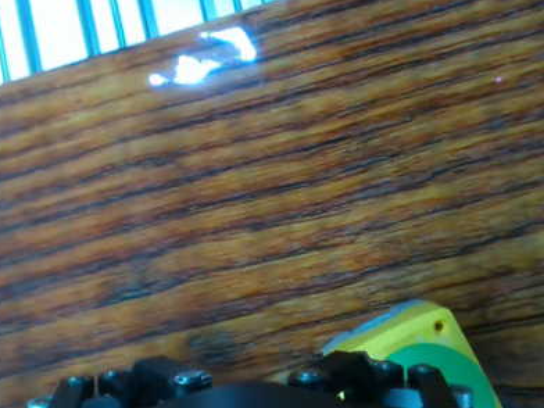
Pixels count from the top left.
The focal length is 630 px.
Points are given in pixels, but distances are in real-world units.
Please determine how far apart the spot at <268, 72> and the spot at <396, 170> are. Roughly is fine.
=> 0.10 m.
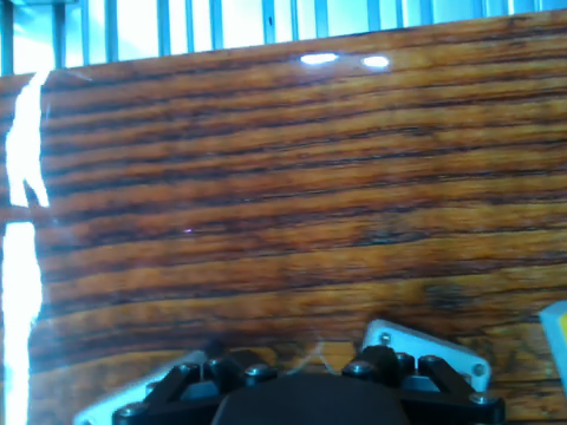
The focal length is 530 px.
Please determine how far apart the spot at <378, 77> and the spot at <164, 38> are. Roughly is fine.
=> 0.16 m.
